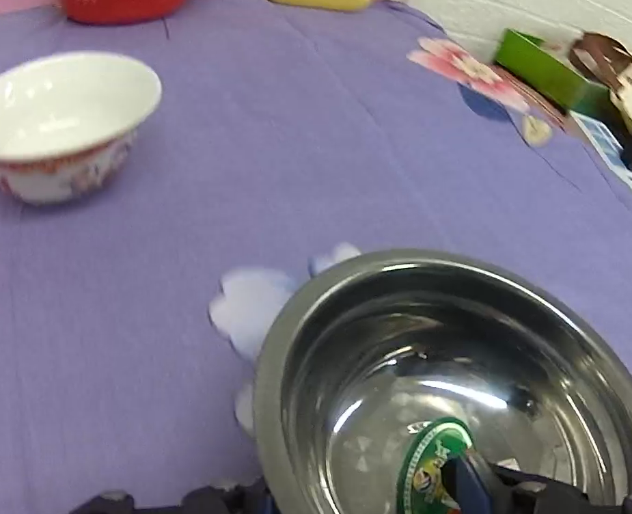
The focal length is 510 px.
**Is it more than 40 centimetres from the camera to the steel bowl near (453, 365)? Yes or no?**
no

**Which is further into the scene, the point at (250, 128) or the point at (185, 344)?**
the point at (250, 128)

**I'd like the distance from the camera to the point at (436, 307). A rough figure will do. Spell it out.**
eighteen centimetres

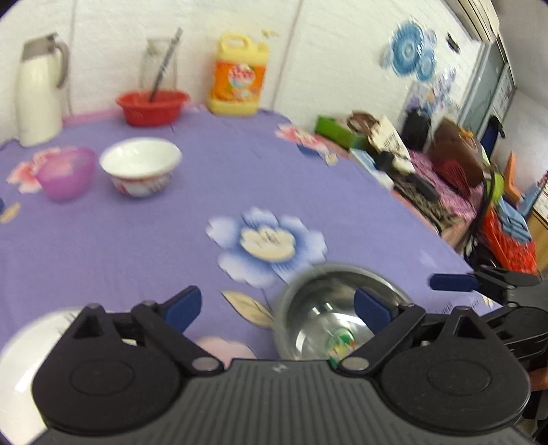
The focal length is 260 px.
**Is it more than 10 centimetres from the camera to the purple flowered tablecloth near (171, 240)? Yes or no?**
yes

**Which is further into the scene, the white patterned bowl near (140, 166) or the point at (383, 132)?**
the point at (383, 132)

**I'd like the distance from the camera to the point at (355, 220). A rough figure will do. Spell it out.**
thirty-eight centimetres

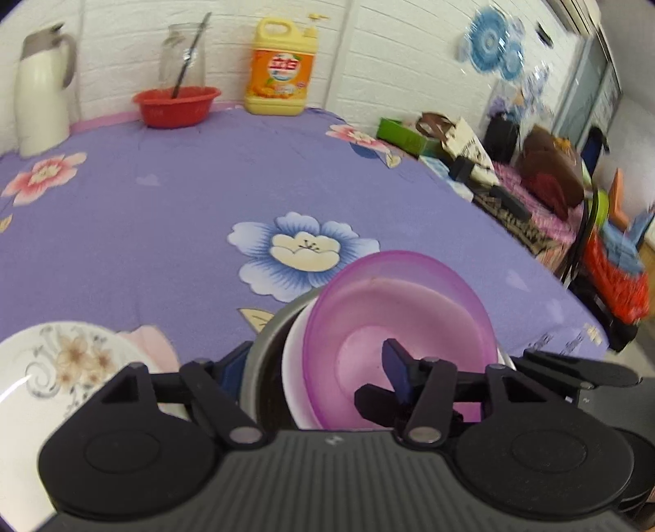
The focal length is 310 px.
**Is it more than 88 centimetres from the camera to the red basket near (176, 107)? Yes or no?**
no

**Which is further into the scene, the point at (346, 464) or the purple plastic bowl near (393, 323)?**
the purple plastic bowl near (393, 323)

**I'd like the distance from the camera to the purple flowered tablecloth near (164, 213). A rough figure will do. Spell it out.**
twenty-seven centimetres

